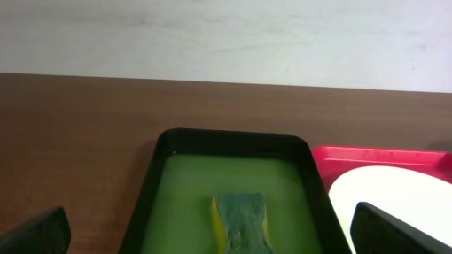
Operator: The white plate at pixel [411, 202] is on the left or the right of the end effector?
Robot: Right
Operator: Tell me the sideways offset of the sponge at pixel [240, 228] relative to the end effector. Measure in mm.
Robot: Right 26 millimeters
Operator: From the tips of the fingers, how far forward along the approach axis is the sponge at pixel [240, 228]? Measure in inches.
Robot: 4.7 inches
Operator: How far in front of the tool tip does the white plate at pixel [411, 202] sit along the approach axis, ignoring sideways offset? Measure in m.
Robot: 0.183 meters
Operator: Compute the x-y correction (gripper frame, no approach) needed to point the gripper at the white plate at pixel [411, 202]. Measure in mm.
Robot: Right 231 millimeters, then down 160 millimeters
